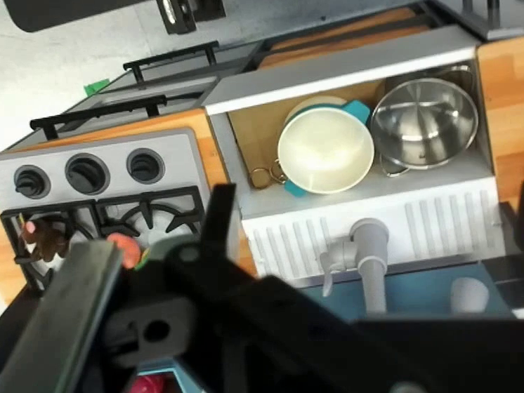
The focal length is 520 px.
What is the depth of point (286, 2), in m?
1.128
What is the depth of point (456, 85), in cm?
62.4
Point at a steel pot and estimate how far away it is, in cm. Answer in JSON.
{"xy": [425, 123], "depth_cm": 65.9}
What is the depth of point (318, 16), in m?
1.135
